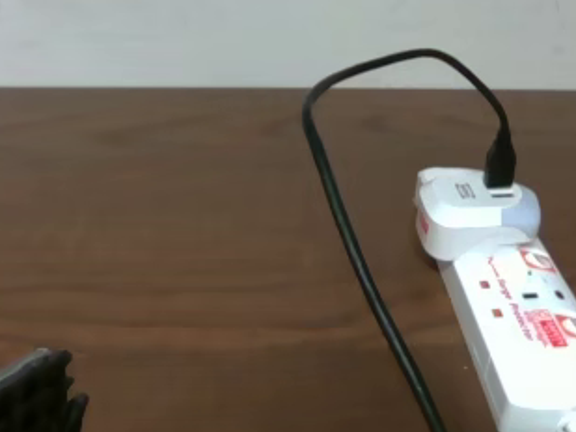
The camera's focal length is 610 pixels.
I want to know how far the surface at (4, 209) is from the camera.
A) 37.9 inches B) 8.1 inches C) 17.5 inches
C
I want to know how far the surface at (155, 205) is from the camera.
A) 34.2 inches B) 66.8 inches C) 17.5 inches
C
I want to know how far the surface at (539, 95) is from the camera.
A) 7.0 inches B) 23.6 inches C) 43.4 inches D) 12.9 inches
B
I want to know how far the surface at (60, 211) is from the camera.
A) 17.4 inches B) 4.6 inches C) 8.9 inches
A
